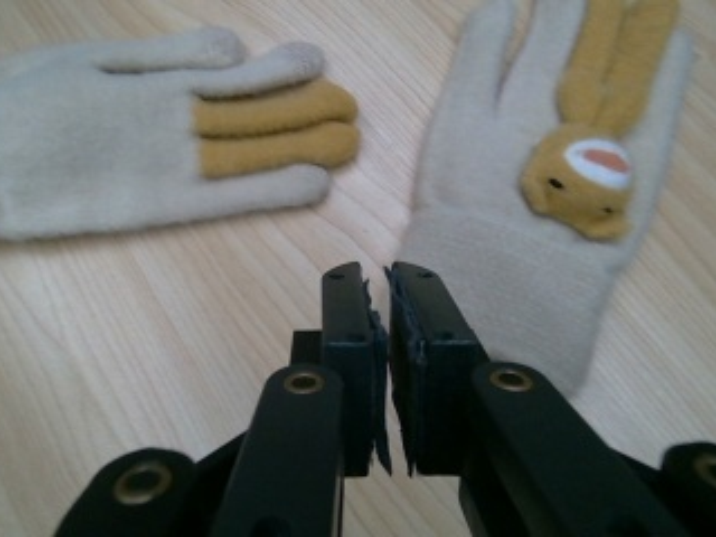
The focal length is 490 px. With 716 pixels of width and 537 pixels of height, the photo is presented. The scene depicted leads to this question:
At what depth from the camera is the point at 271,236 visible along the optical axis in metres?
0.193

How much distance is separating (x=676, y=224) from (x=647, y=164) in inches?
1.09

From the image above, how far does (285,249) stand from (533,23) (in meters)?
0.157

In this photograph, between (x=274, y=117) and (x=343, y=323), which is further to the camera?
(x=274, y=117)

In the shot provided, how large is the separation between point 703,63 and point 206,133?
231 mm

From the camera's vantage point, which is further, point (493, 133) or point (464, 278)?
point (493, 133)

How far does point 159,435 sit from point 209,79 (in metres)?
0.142

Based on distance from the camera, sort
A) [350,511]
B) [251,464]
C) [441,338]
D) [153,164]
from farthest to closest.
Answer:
1. [153,164]
2. [350,511]
3. [441,338]
4. [251,464]

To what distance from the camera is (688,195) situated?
0.695 feet

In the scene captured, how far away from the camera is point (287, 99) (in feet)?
0.658

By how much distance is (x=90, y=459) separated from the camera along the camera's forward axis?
163mm

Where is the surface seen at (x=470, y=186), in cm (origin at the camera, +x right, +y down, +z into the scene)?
(4.3, -3.1, 18.9)

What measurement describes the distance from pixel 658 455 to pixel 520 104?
145mm

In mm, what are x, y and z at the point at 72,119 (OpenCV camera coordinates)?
(-109, -57, 179)

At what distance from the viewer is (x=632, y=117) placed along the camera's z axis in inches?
8.05

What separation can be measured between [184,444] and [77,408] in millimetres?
41

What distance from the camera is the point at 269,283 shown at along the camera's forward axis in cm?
18.7

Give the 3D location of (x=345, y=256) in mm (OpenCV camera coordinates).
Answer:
(-5, -5, 193)

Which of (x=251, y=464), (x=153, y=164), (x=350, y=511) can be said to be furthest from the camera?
(x=153, y=164)

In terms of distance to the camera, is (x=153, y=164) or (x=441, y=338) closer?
(x=441, y=338)

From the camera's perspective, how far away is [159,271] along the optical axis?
18.5 centimetres

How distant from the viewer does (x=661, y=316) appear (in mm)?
194

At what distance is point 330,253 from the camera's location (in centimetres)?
19.3
